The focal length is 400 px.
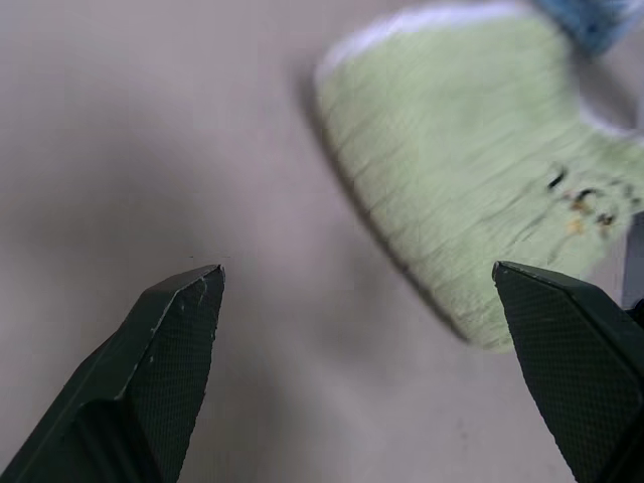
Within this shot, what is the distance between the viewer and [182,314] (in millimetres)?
76

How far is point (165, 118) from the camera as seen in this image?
0.126m

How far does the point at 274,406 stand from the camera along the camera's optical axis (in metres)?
0.103

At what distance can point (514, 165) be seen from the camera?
176 mm

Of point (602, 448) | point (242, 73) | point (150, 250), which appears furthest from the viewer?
point (242, 73)

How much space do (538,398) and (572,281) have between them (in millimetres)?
26

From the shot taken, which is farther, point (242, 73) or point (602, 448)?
point (242, 73)

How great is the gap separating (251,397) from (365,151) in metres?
0.095

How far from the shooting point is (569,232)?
17.8 cm

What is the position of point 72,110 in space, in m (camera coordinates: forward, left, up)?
(0.114, 0.072, 0.039)

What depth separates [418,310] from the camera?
0.138 metres

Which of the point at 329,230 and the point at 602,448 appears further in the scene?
the point at 329,230

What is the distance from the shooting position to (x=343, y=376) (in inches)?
4.61

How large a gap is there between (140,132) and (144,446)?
0.093 meters

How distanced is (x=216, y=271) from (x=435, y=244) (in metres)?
0.083

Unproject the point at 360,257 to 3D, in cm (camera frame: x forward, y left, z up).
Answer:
(13.6, -1.3, -0.5)

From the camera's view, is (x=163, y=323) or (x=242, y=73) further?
(x=242, y=73)

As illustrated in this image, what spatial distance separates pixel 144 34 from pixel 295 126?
0.198ft

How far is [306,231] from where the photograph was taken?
13.0 cm

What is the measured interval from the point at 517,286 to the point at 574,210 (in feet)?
0.398

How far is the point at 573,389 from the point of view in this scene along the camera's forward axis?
7.1 cm

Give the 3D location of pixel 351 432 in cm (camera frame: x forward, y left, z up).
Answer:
(11.4, -0.8, -5.5)

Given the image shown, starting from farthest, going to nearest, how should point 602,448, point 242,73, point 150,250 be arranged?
point 242,73 → point 150,250 → point 602,448
